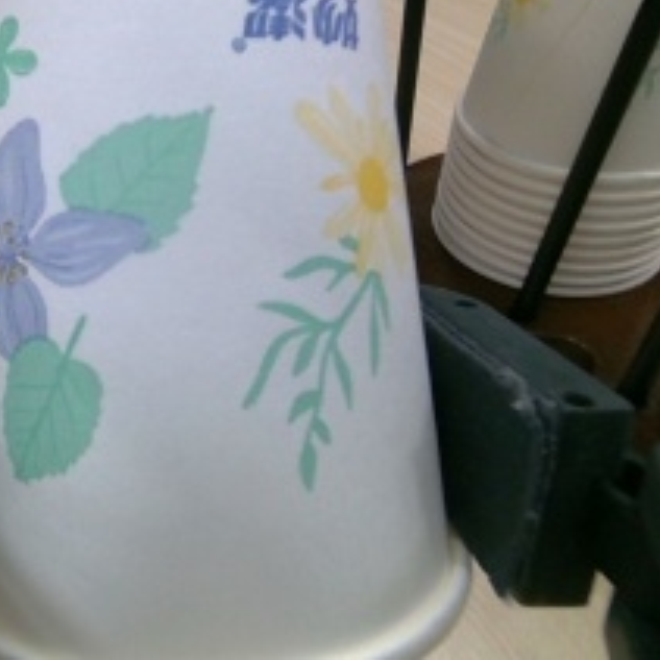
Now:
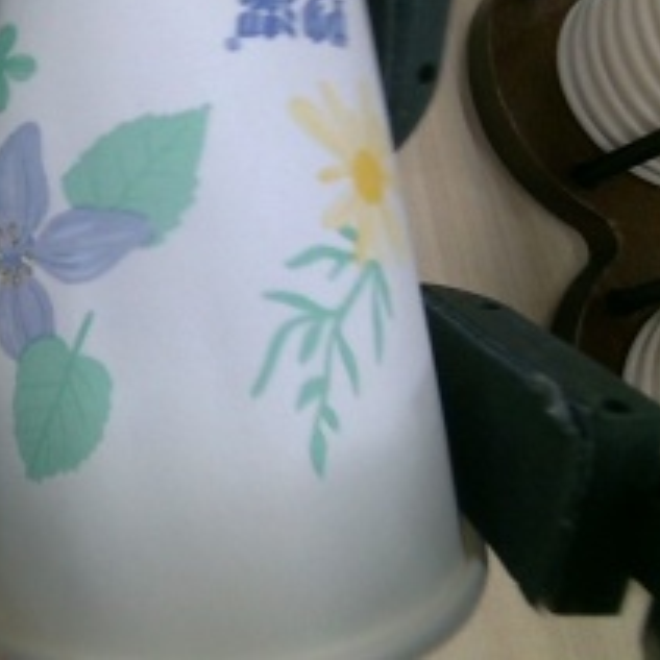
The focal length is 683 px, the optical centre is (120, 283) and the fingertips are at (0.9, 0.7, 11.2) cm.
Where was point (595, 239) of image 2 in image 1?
[572, 354]
